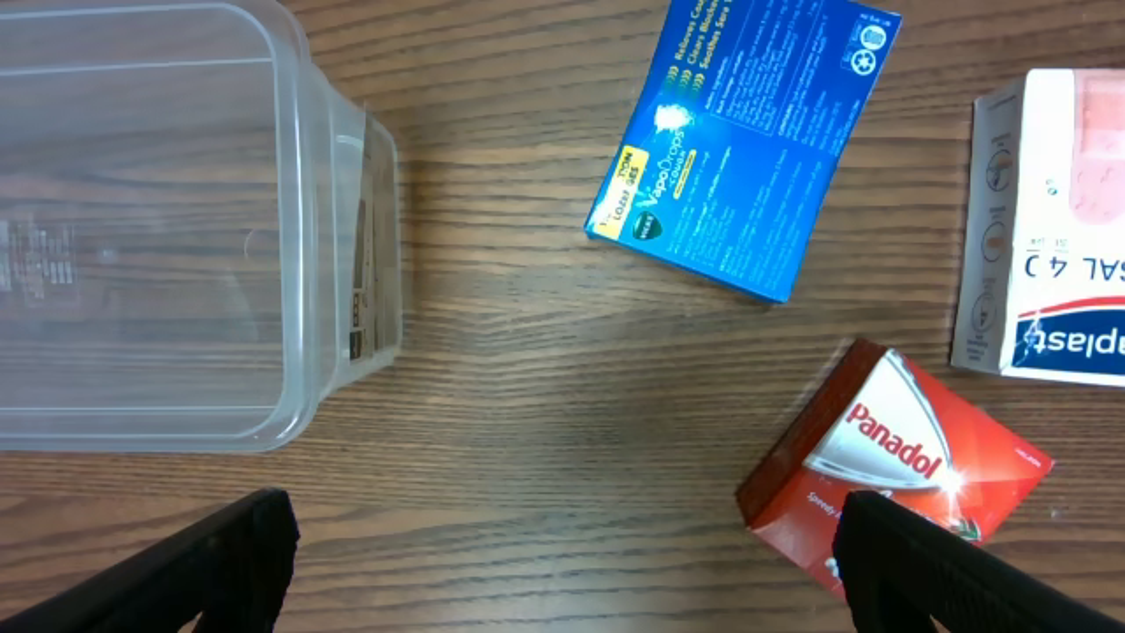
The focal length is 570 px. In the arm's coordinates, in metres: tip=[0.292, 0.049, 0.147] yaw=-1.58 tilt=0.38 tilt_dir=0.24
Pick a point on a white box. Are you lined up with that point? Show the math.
White box: pixel (1055, 229)
Where the gripper would land: (595, 371)
Gap right in the image ≈ 0.157 m
Gap up in the image ≈ 0.058 m
Image right, in the arm's axes = (cos(yaw), sin(yaw)) = (cos(-1.58), sin(-1.58)) = (-0.009, -1.000)
Image up, in the arm's axes = (-sin(yaw), cos(yaw)) = (1.000, -0.009)
Move = gap right × image right + gap up × image up = 0.157 × (-0.009, -1.000) + 0.058 × (1.000, -0.009) = (0.057, -0.158) m
New position = tip + move = (0.292, 0.049) + (0.057, -0.158) = (0.349, -0.109) m
Length of the move = √(0.057² + (-0.158)²) = 0.168 m
Lined up (within 0.02 m)? 0.168 ≥ 0.02, so no
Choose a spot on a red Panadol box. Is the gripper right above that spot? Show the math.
Red Panadol box: pixel (897, 466)
Where the gripper would land: (595, 371)
Gap right in the image ≈ 0.113 m
Gap up in the image ≈ -0.028 m
Image right, in the arm's axes = (cos(yaw), sin(yaw)) = (cos(-1.58), sin(-1.58)) = (-0.009, -1.000)
Image up, in the arm's axes = (-sin(yaw), cos(yaw)) = (1.000, -0.009)
Move = gap right × image right + gap up × image up = 0.113 × (-0.009, -1.000) + (-0.028) × (1.000, -0.009) = (-0.029, -0.113) m
New position = tip + move = (0.292, 0.049) + (-0.029, -0.113) = (0.263, -0.064) m
Length of the move = √((-0.029)² + (-0.113)²) = 0.117 m
Lined up (within 0.02 m)? 0.117 ≥ 0.02, so no
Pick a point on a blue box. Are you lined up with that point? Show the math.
Blue box: pixel (739, 143)
Where the gripper would land: (595, 371)
Gap right in the image ≈ 0.054 m
Gap up in the image ≈ 0.092 m
Image right, in the arm's axes = (cos(yaw), sin(yaw)) = (cos(-1.58), sin(-1.58)) = (-0.009, -1.000)
Image up, in the arm's axes = (-sin(yaw), cos(yaw)) = (1.000, -0.009)
Move = gap right × image right + gap up × image up = 0.054 × (-0.009, -1.000) + 0.092 × (1.000, -0.009) = (0.092, -0.055) m
New position = tip + move = (0.292, 0.049) + (0.092, -0.055) = (0.384, -0.006) m
Length of the move = √(0.092² + (-0.055)²) = 0.107 m
Lined up (within 0.02 m)? 0.107 ≥ 0.02, so no
